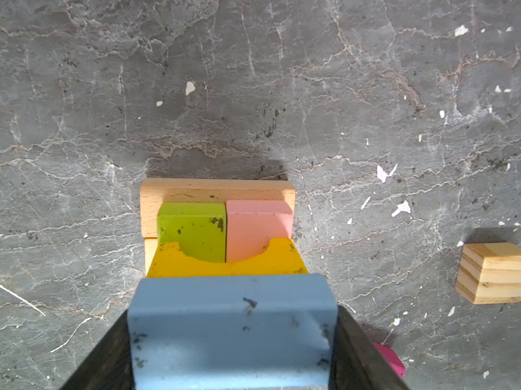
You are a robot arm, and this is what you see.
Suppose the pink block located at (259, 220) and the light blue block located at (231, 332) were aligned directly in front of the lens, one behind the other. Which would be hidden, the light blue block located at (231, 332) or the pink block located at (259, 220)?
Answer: The pink block.
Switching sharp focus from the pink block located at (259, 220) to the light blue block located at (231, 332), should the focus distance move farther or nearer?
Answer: Nearer.
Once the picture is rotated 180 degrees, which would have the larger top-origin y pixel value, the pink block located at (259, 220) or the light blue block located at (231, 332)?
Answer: The pink block.
